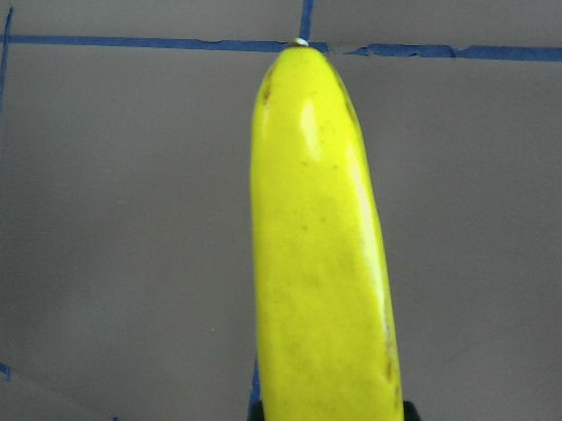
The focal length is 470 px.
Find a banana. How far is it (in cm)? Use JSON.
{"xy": [327, 344], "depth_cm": 11.8}
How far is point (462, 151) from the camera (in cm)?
36.4
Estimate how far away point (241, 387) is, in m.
0.44
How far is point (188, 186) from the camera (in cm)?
46.9
